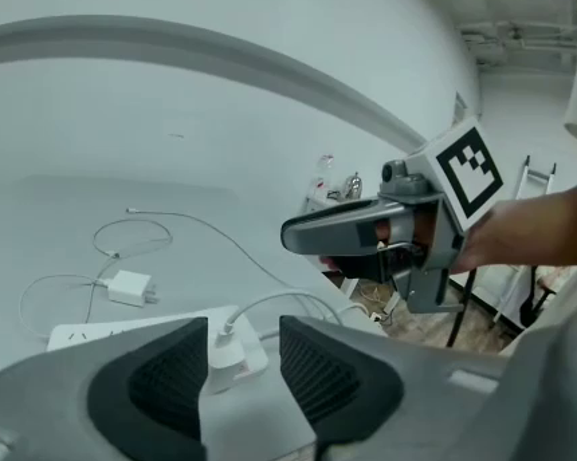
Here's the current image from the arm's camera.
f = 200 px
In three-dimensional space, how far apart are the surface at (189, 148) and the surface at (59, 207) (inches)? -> 26.6 inches
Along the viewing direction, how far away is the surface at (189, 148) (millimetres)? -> 904 millimetres
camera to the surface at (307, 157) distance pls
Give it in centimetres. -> 127.3 centimetres
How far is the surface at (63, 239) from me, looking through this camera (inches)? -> 10.6 inches
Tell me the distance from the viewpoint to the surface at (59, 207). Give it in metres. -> 0.360 metres
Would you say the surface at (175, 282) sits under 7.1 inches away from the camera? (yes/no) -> No
